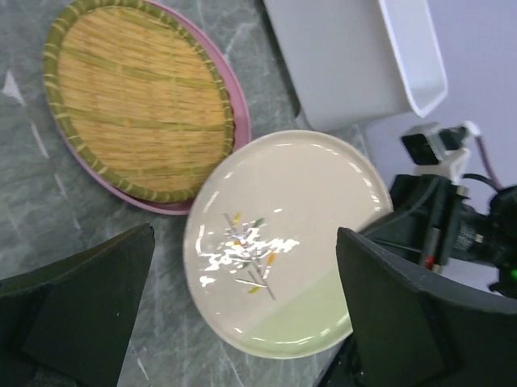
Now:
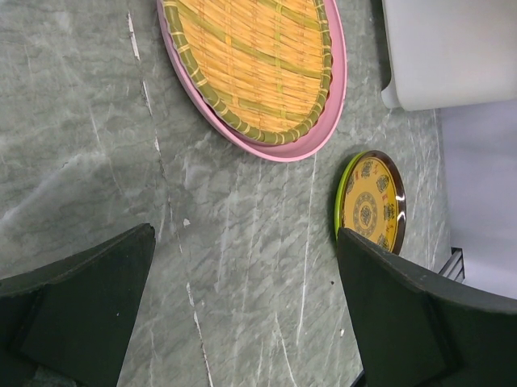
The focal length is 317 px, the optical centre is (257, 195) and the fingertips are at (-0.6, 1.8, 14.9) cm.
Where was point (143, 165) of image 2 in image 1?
[66, 246]
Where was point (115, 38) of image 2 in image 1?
[22, 145]
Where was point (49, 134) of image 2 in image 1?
out of view
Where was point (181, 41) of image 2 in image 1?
[77, 142]
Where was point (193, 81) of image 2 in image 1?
[95, 171]
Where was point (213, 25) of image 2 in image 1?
[109, 115]
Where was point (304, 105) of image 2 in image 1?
[211, 156]
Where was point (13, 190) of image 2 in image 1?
out of view
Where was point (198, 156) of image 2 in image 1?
[119, 223]
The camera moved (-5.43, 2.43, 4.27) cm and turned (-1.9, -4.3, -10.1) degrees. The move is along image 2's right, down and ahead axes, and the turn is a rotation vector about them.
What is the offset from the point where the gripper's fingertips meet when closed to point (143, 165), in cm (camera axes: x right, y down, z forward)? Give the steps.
In image 1: (66, 246)
Lens distortion: small
With the camera's turn undone = (66, 246) rotated by (1.9, 4.3, 10.1) degrees = (93, 203)
Shift in x = 93 - 143 = -50 px
Pixels from centre = 93 - 257 = -164 px
Depth = (focal length × move right - pixels from centre × move ahead) / shift = (317 × (-5.43) - (-164) × 4.27) / (-50) = (-1721.31 - (-700.28)) / (-50) = -1021.03 / (-50) = 20.4 cm
Right of the camera = (x - centre x) × depth / focal length = (143 - 257) × 20.4 / 317 = -7.3 cm
Down from the camera = (y - centre y) × depth / focal length = (165 - 195) × 20.4 / 317 = -1.9 cm
Offset = (right, down, depth) - fingertips = (-7.3, -1.9, 20.4) - (-0.6, 1.8, 14.9) = (-6.7, -3.7, 5.5) cm
Would the fingertips close on that exact spot? no
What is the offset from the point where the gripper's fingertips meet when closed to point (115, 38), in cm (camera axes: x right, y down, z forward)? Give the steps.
In image 1: (22, 145)
Lens distortion: small
With the camera's turn undone = (22, 145) rotated by (1.9, 4.3, 10.1) degrees = (68, 100)
Shift in y = 100 - 38 = 62 px
Pixels from centre = 100 - 195 = -95 px
Depth = (focal length × move down - pixels from centre × move ahead) / shift = (317 × 2.43 - (-95) × 4.27) / 62 = (770.31 - (-405.65)) / 62 = 1175.96 / 62 = 19.0 cm
Right of the camera ≈ -8.6 cm
Down from the camera ≈ -9.6 cm
Offset = (right, down, depth) - fingertips = (-8.6, -9.6, 19.0) - (-0.6, 1.8, 14.9) = (-8.0, -11.4, 4.1) cm
Would the fingertips close on that exact spot? no
